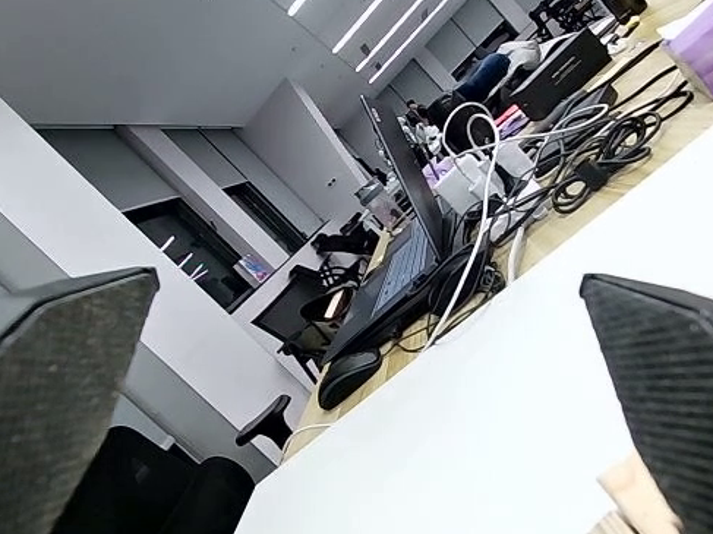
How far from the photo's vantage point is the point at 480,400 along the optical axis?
0.341 m

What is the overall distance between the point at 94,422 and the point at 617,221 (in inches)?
16.58

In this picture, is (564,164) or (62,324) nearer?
(62,324)

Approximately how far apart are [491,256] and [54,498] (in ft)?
1.774

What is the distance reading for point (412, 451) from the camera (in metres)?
0.364

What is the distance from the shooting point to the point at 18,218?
1401 millimetres

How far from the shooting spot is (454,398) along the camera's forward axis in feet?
1.230

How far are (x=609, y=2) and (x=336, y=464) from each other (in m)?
1.415

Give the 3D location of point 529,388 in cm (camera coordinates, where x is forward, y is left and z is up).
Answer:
(30.4, -12.0, -8.4)

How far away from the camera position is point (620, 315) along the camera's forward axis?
2.98 inches

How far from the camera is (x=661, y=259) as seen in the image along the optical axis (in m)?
0.297

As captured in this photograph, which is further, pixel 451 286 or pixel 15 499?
pixel 451 286

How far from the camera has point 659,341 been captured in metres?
0.065

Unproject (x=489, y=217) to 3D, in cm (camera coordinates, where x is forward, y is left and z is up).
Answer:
(61.9, -18.8, 7.1)

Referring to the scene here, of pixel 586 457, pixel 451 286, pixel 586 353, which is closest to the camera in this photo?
pixel 586 457

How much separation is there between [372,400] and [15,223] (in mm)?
1394

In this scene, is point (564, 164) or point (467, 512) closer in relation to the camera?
point (467, 512)

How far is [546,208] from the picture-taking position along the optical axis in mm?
566

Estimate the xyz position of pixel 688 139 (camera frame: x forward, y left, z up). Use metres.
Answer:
(0.420, -0.321, 0.123)

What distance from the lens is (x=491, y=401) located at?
329 millimetres

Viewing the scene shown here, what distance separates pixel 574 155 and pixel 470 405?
0.393 metres

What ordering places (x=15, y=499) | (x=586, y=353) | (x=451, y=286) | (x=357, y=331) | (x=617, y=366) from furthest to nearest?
1. (x=357, y=331)
2. (x=451, y=286)
3. (x=586, y=353)
4. (x=617, y=366)
5. (x=15, y=499)

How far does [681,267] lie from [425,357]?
27.7 cm
